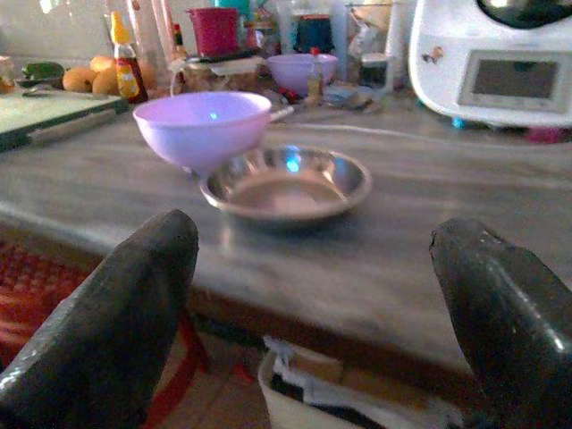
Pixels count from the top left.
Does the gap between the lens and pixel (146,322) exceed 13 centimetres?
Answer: no
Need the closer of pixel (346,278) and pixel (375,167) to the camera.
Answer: pixel (346,278)
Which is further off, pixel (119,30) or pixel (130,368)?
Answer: pixel (119,30)
